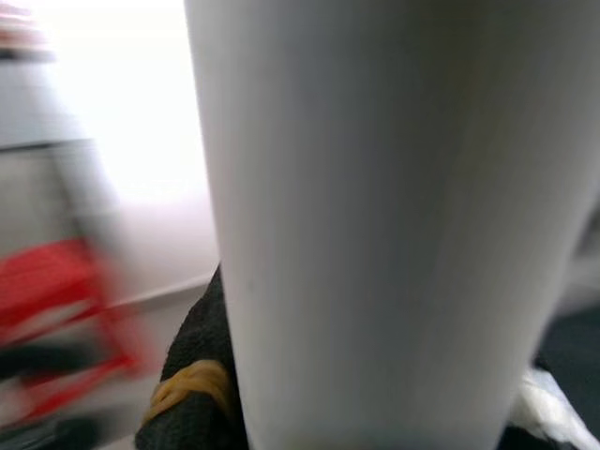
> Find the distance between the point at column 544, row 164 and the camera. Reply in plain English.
In camera coordinates, the point at column 544, row 164 has a depth of 6.4 centimetres.
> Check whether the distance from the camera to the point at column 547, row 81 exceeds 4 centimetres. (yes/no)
Yes
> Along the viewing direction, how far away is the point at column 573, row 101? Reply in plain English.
In this image, the depth of the point at column 573, row 101 is roughly 6.1 centimetres.
